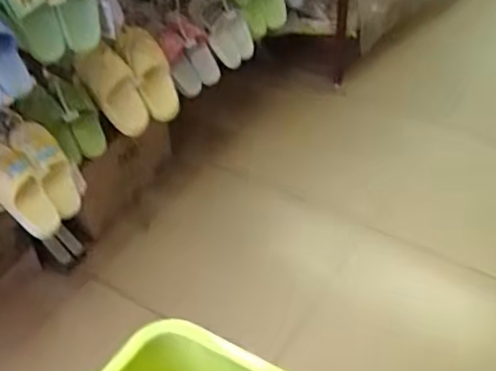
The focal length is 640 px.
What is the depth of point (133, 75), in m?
1.571
